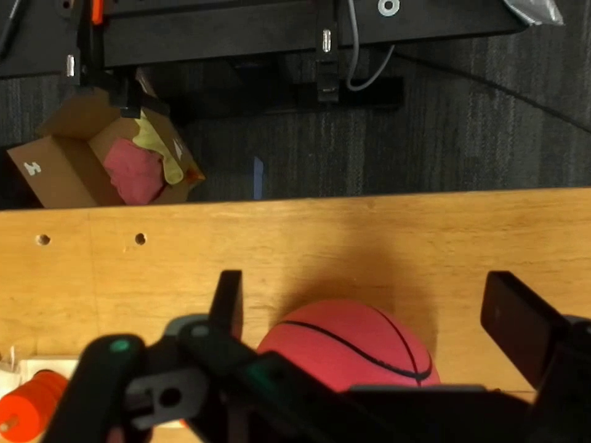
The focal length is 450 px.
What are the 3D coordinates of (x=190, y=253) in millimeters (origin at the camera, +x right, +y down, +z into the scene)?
(-80, 24, 342)

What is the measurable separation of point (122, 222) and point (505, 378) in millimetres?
306

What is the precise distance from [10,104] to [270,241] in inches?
49.47

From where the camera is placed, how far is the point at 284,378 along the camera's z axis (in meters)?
0.090

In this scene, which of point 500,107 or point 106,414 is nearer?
point 106,414

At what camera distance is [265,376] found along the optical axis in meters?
0.091

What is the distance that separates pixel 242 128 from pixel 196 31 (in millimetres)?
780

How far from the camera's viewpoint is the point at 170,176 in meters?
1.167

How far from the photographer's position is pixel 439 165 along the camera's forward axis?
46.64 inches

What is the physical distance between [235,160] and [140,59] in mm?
779

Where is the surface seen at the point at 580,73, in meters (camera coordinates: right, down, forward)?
(0.698, -0.364, 1.138)

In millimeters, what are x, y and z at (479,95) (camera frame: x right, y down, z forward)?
(464, -318, 1161)

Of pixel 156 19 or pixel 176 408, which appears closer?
pixel 176 408

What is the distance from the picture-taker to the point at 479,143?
1.172 meters

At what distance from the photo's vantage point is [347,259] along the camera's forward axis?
0.332 meters

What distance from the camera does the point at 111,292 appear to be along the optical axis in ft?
1.149

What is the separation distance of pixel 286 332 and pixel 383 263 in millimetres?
104

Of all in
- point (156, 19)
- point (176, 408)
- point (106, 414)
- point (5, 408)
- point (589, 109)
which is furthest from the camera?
point (589, 109)

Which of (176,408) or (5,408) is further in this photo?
(5,408)

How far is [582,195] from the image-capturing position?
0.315 m

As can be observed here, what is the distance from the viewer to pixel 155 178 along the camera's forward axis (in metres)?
1.184

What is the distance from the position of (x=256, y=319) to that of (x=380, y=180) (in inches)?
35.89

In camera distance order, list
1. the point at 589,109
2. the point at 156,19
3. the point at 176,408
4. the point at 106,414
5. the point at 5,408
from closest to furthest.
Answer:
the point at 106,414
the point at 176,408
the point at 5,408
the point at 156,19
the point at 589,109
